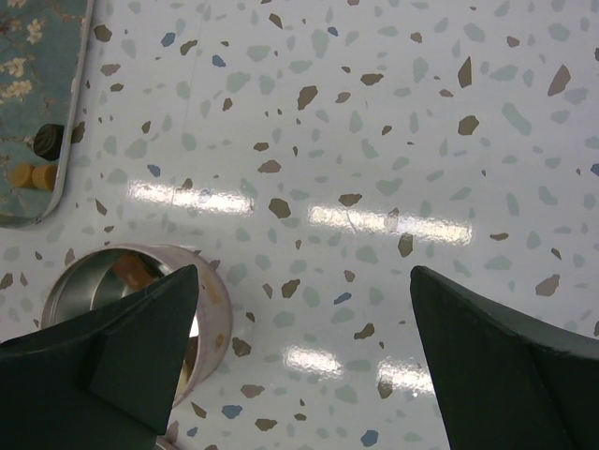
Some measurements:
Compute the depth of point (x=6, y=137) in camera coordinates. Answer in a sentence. Along the camera's viewing axis, point (x=6, y=137) is 14.2 in out.
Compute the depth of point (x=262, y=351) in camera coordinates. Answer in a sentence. Along the camera's viewing axis, point (x=262, y=351) is 12.6 in out.
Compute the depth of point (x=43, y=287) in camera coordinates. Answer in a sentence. Along the camera's viewing axis, point (x=43, y=287) is 14.0 in out.
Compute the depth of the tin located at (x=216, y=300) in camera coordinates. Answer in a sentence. Along the camera's viewing axis, the tin located at (x=216, y=300) is 11.8 in out.
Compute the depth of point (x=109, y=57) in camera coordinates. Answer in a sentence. Along the camera's viewing axis, point (x=109, y=57) is 14.0 in out.
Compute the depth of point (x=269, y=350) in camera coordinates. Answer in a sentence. Along the camera's viewing axis, point (x=269, y=350) is 12.6 in out.
